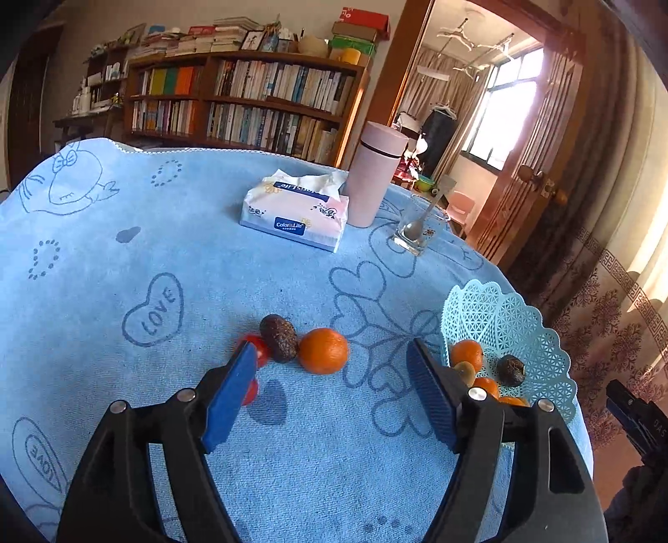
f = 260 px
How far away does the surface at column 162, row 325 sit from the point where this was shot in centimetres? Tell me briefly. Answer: It's 18 centimetres away.
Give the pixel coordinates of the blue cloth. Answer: column 167, row 259
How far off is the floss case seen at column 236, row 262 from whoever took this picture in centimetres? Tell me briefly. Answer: I can't answer that: there isn't a floss case in the photo.
